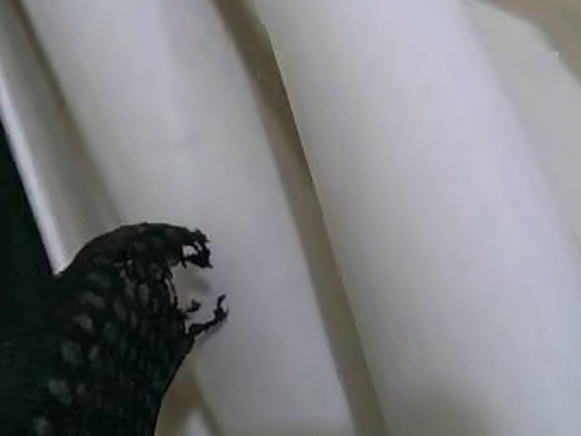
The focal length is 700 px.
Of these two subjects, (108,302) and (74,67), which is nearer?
(108,302)

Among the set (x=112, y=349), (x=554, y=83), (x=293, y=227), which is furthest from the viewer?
(x=554, y=83)

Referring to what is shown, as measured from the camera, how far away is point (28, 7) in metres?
0.137

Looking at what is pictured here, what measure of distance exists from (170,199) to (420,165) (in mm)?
40

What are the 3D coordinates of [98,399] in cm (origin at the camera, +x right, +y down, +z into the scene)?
(-1.9, 1.8, 7.0)

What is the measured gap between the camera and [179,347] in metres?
0.094

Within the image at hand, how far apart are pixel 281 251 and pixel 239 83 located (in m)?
0.030

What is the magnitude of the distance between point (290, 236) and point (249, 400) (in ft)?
0.083

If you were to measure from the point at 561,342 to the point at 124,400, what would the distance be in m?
0.050

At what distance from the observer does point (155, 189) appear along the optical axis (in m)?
0.113

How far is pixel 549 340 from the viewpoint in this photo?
0.080 metres

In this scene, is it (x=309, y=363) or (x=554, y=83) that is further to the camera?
(x=554, y=83)

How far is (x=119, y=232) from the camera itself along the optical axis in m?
0.092

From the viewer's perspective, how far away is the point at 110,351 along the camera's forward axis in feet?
0.244

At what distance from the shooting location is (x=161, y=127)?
0.385ft

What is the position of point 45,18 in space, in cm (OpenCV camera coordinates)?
(-4.5, -3.7, 13.4)

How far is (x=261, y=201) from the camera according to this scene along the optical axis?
0.109m

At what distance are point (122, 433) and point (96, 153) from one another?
0.062m

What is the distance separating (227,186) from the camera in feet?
0.361

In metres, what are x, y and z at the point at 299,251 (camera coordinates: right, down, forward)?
(0.001, 0.005, 0.106)

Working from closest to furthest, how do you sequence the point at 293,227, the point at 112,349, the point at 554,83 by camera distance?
the point at 112,349, the point at 293,227, the point at 554,83

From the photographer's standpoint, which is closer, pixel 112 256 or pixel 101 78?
pixel 112 256
